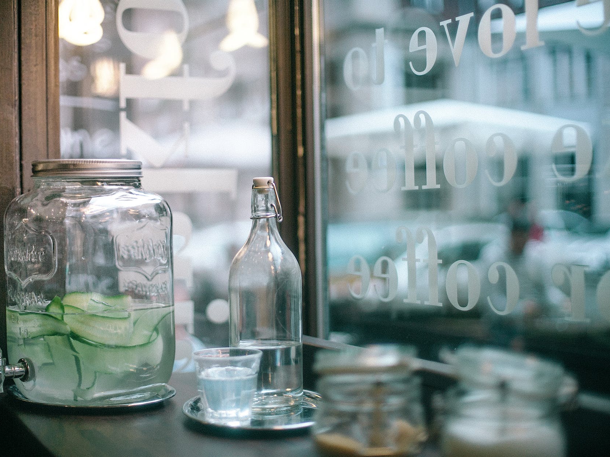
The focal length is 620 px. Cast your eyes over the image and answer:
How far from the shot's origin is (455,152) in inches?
40.7

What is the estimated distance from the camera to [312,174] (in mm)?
1340

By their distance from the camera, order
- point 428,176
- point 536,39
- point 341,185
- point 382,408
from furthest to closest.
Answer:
point 341,185 > point 428,176 > point 536,39 > point 382,408

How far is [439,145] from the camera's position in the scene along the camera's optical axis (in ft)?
3.48

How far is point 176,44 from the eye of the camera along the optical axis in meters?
1.25

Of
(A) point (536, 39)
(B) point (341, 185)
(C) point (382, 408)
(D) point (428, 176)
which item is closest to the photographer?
(C) point (382, 408)

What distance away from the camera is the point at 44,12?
3.70 ft

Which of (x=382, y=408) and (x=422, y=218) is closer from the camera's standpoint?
(x=382, y=408)

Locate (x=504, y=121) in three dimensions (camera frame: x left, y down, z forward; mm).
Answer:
(-303, -162, 949)

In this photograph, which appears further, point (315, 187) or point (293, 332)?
point (315, 187)

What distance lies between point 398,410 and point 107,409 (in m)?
0.48

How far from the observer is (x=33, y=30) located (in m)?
1.12

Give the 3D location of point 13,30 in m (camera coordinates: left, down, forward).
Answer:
(0.53, -0.36, 1.11)

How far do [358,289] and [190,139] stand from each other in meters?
0.46

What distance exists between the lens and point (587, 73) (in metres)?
0.82

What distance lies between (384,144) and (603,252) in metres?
0.48

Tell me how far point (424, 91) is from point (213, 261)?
540mm

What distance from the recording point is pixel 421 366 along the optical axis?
1.03m

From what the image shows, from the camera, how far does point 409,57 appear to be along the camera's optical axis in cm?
113

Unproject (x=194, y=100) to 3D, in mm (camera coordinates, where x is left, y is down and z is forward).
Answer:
(227, -263, 1271)

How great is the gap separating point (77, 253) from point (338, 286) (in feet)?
1.80

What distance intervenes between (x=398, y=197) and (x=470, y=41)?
297 millimetres

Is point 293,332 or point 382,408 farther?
point 293,332
